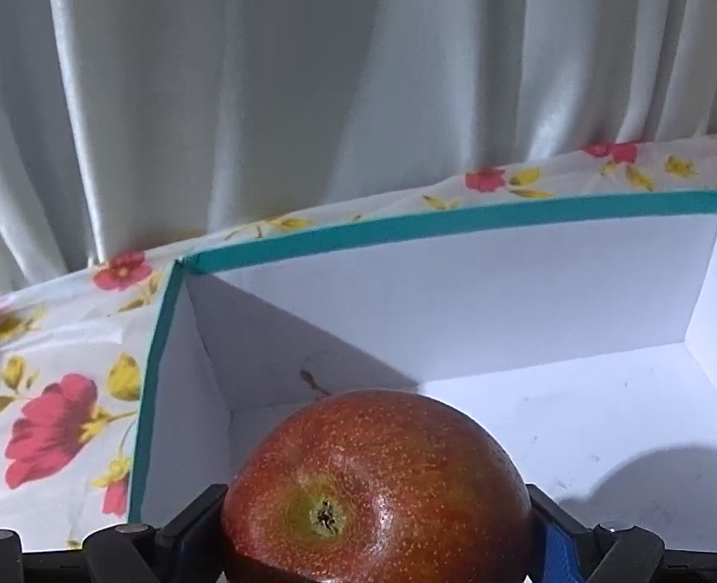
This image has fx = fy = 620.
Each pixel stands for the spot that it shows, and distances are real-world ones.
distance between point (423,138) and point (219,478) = 33 cm.
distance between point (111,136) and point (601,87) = 40 cm.
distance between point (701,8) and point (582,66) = 15 cm.
